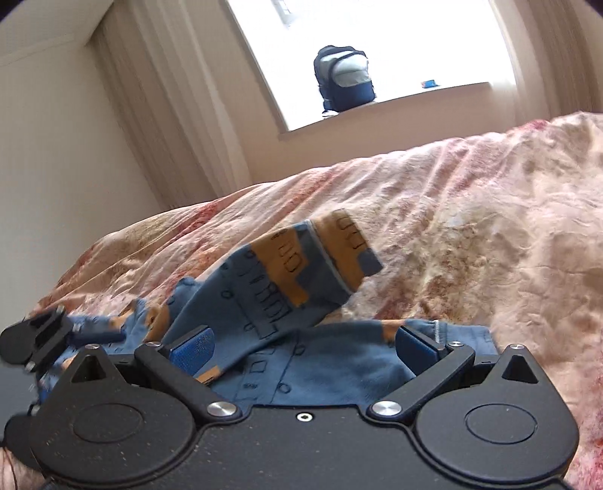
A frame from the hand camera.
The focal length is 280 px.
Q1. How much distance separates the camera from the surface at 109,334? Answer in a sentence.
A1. The depth is 30 centimetres.

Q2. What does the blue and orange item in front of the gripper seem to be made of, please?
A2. Soft woven fabric

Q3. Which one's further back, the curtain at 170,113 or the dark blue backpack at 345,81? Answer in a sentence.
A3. That would be the curtain.

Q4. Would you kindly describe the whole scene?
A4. A black two-fingered gripper is in front of a blue and orange piece of cloth with dark line drawings, lying on a pink and cream patterned cover. Behind it, a backpack sits on the sill of a bright window with pale curtains on either side.

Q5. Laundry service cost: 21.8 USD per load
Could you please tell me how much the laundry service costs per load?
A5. 21.8 USD

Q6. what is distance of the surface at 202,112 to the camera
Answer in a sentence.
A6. The depth is 166 centimetres.

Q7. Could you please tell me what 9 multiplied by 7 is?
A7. Nine multiplied by seven is 63.

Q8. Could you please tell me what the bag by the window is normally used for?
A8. Carrying personal belongings

